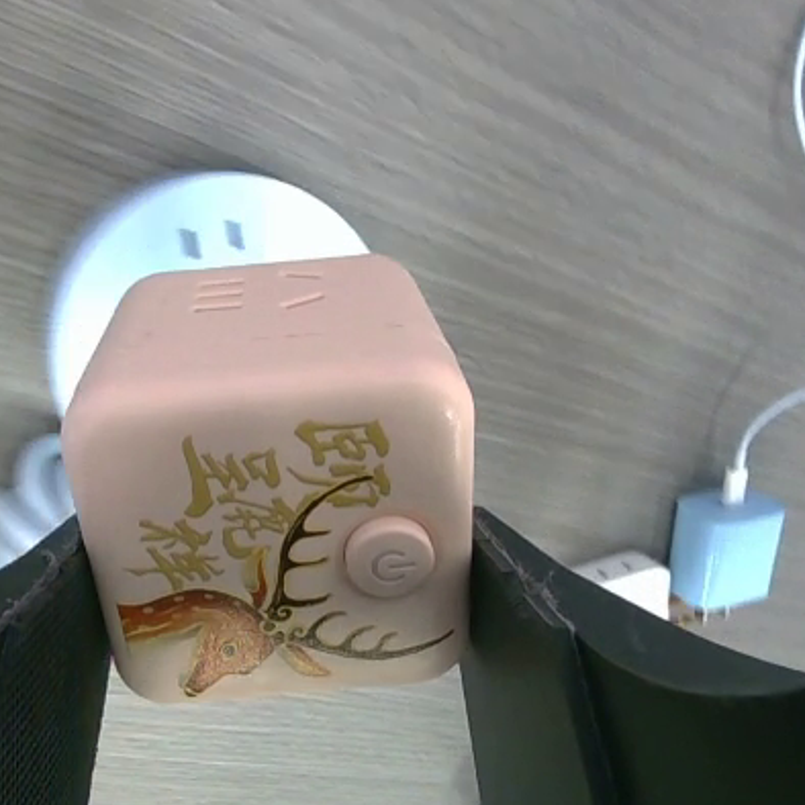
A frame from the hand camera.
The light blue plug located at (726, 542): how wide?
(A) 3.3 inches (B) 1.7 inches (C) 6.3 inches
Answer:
B
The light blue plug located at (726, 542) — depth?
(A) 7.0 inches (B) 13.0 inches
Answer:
B
